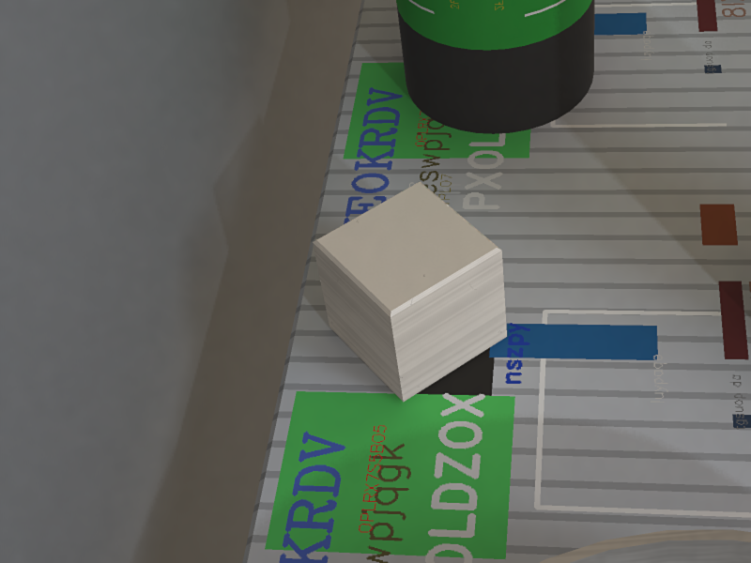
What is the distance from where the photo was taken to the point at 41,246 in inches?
14.19

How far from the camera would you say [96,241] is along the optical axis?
15.74 inches

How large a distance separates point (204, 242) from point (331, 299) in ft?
0.29

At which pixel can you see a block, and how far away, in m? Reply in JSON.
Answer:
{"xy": [412, 289], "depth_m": 0.407}

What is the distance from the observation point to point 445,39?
19.41 inches

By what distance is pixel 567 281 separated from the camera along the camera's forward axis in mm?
461

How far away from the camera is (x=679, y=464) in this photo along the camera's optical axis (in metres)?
0.40

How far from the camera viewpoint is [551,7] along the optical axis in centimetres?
48.2

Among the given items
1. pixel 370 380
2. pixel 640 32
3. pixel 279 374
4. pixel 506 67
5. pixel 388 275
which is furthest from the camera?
pixel 279 374

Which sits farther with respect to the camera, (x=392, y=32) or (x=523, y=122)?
(x=392, y=32)

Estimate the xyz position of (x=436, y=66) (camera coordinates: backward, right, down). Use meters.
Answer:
(-0.506, 0.023, -0.081)

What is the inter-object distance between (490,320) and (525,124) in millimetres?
112

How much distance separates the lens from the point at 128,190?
0.43m

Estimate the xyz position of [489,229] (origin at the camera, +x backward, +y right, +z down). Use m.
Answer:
(-0.482, 0.041, -0.019)

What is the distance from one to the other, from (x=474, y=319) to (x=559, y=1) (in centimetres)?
13.0

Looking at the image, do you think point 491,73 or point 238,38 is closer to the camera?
point 491,73

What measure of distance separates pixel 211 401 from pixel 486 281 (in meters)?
0.15

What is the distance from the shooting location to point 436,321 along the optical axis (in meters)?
0.42
